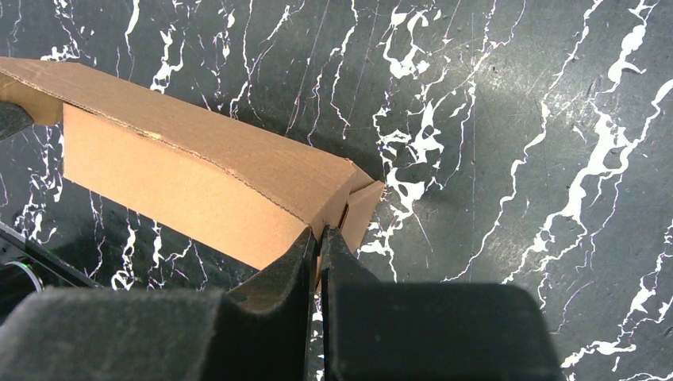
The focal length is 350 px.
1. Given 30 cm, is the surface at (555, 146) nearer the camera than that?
yes
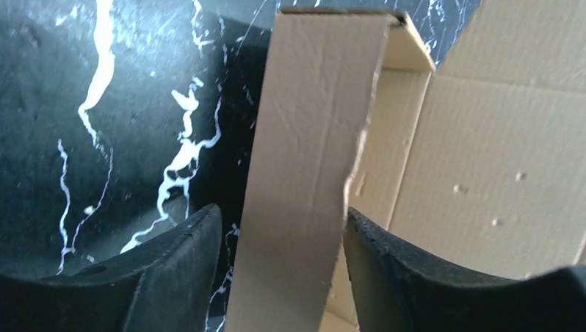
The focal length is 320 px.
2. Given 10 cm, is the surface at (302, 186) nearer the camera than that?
no
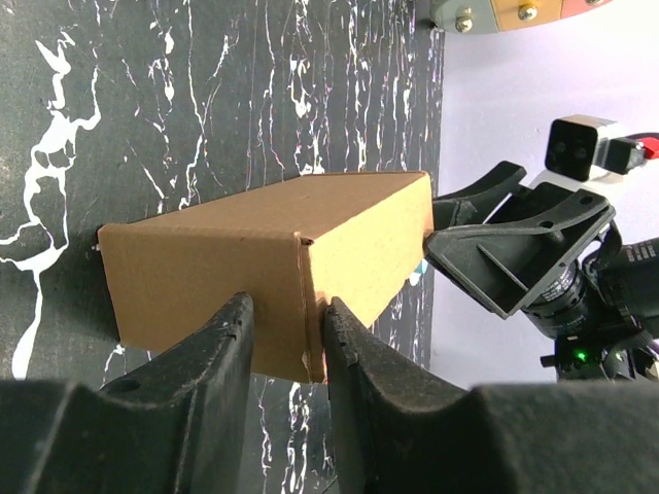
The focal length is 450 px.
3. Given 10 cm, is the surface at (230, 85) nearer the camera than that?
no
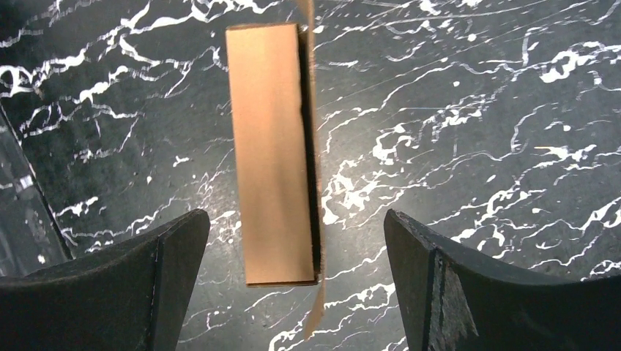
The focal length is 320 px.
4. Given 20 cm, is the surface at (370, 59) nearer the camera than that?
no
